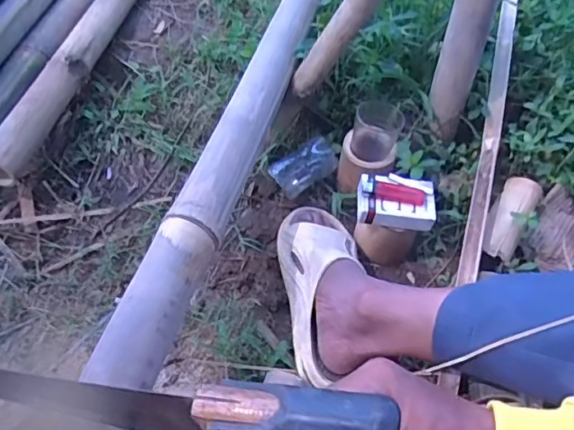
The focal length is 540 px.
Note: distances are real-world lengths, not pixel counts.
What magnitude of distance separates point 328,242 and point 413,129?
9.51 inches

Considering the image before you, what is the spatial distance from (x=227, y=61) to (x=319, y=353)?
50.3 centimetres

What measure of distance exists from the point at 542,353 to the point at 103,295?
53.8 centimetres

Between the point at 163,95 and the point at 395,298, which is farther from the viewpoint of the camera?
the point at 163,95

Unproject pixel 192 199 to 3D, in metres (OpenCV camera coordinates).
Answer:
(-0.098, -0.016, 0.566)

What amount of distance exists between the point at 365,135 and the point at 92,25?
19.29 inches

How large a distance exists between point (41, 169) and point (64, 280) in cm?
19.3

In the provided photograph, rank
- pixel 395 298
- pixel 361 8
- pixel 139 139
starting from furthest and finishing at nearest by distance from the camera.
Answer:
1. pixel 139 139
2. pixel 361 8
3. pixel 395 298

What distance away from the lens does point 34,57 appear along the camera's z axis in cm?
88.6

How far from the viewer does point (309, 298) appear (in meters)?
0.653

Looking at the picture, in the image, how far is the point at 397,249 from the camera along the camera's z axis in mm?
768

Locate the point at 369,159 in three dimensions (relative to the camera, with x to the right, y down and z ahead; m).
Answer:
(0.117, -0.078, 0.754)

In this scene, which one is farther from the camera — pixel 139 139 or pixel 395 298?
pixel 139 139

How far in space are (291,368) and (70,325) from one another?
11.33 inches

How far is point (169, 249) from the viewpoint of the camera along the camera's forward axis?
525 mm

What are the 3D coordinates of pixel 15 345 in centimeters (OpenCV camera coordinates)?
(-33.3, 16.1, 67.7)

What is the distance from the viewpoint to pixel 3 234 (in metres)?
0.775

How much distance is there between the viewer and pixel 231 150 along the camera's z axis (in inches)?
23.96

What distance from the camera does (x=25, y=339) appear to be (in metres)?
0.682

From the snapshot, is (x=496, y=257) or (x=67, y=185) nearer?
(x=496, y=257)

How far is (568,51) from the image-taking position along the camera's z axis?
871 millimetres

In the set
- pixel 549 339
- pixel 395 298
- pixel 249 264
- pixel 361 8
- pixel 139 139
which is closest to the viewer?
pixel 549 339

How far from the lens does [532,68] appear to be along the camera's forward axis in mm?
848
